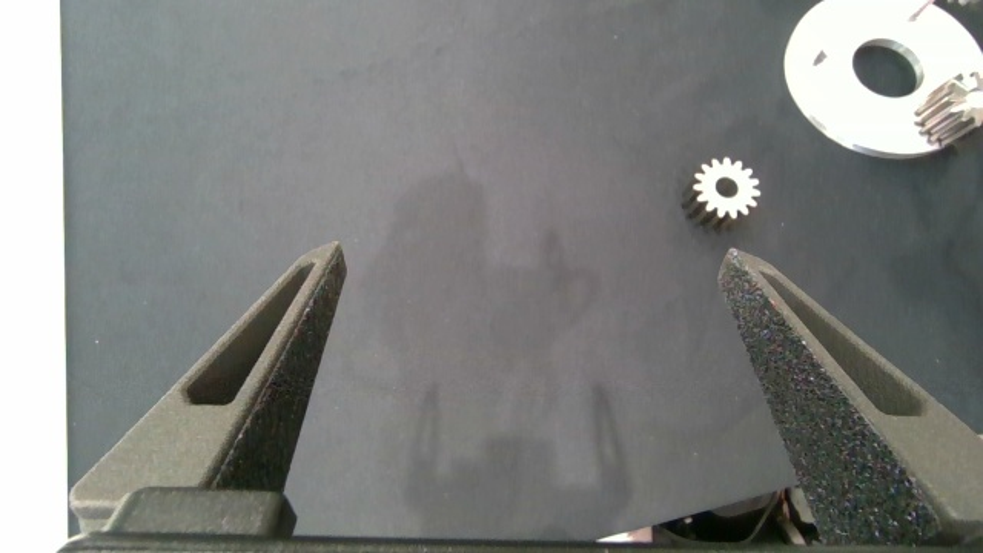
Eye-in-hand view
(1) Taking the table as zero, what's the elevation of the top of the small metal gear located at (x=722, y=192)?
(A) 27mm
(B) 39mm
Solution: A
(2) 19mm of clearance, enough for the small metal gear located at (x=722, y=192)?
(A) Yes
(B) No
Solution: B
